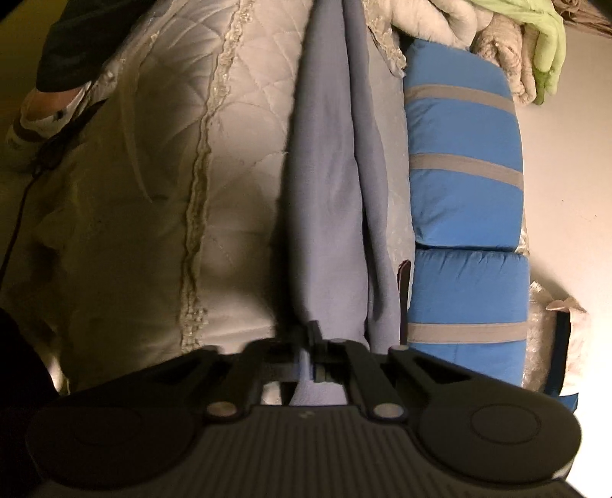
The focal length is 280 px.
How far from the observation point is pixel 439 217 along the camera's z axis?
590mm

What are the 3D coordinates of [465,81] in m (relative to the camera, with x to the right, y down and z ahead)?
(0.429, -0.475, 0.558)

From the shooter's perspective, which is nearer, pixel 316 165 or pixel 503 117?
pixel 316 165

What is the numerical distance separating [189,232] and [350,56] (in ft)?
0.89

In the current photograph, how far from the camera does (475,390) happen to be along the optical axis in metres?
0.06

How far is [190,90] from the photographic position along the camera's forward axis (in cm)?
14.1

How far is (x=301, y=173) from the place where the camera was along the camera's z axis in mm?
189

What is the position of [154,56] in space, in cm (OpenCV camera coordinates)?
(-10.1, -13.7, 13.6)

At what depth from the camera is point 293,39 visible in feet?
0.64

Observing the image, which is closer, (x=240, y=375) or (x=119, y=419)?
(x=119, y=419)

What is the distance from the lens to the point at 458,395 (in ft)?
0.18

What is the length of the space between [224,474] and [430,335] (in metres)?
0.62

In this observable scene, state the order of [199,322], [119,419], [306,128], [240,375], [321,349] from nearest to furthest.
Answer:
[119,419] → [240,375] → [321,349] → [199,322] → [306,128]

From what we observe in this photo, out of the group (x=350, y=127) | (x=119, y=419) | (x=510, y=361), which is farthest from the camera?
(x=510, y=361)

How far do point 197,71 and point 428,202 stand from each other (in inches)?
22.84

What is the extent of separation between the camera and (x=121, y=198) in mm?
125

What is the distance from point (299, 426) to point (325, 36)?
300 mm

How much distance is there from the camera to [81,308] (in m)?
0.12

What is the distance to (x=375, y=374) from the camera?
0.07 metres

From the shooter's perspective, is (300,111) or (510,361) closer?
(300,111)

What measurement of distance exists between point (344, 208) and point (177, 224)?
132 millimetres

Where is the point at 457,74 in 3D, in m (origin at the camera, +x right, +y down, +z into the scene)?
(0.411, -0.493, 0.561)

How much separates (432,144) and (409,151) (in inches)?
2.44
